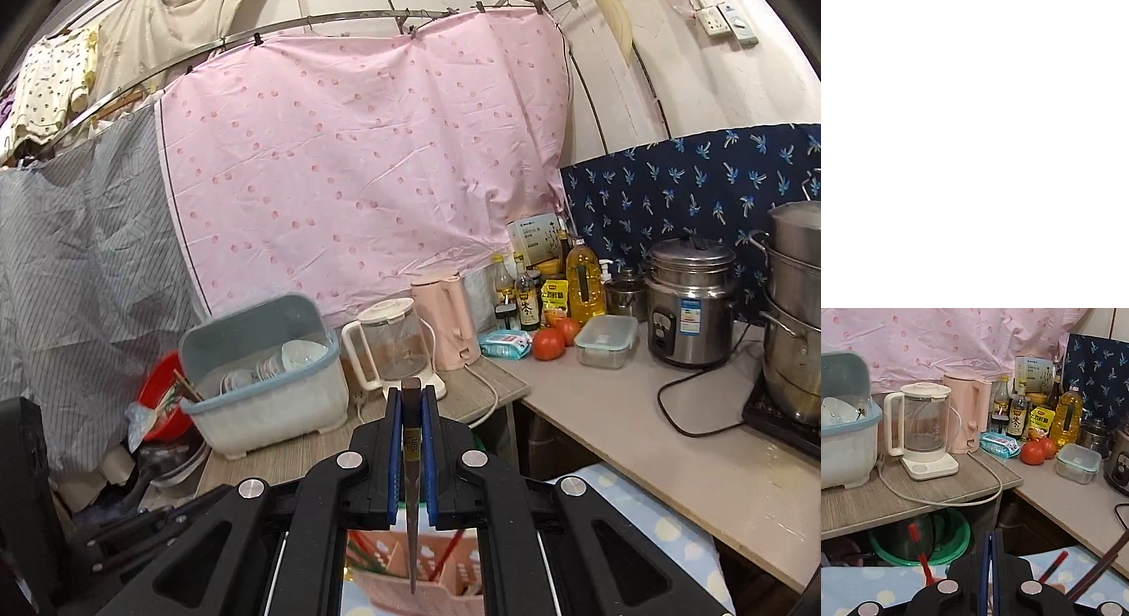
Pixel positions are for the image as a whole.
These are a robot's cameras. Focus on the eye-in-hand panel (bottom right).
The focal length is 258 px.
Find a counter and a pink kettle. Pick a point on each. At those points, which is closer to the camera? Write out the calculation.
Counter: at (1115, 532), depth ≈ 61.7 cm
Pink kettle: at (967, 415), depth ≈ 76.8 cm
Depths: 61.7 < 76.8
Answer: counter
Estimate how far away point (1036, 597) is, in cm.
7.3
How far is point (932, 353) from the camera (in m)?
0.80
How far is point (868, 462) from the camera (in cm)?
56.6
